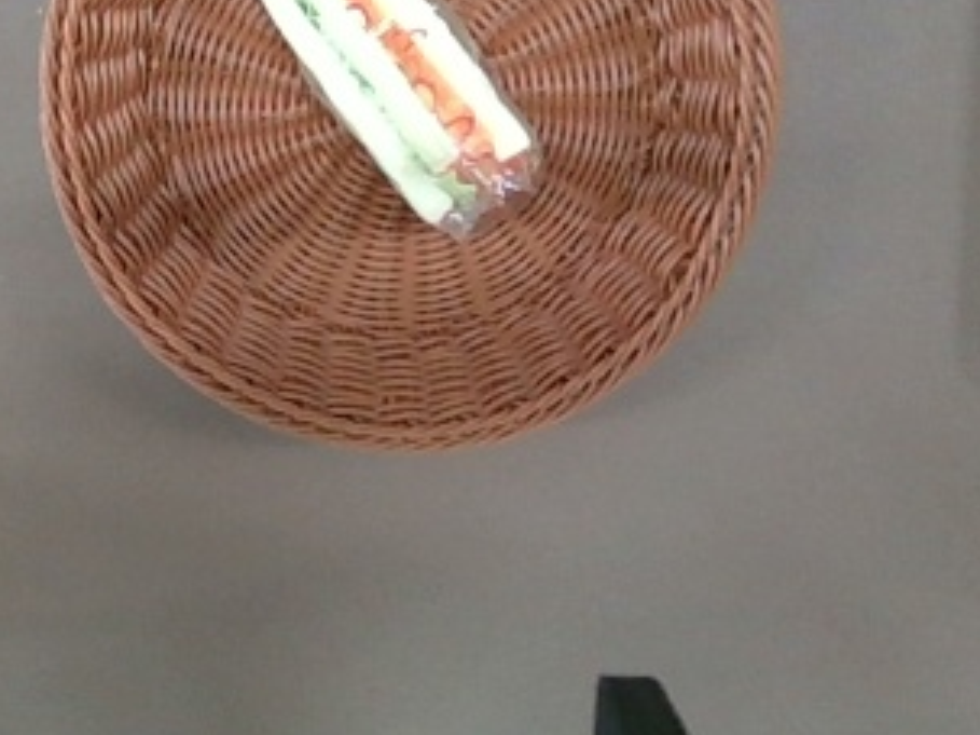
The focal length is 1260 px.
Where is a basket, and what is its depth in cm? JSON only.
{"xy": [160, 147], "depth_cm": 55.0}
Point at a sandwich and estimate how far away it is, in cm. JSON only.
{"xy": [392, 56], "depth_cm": 45.2}
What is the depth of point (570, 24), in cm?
52.5
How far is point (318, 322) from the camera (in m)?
0.570
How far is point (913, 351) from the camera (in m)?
0.576
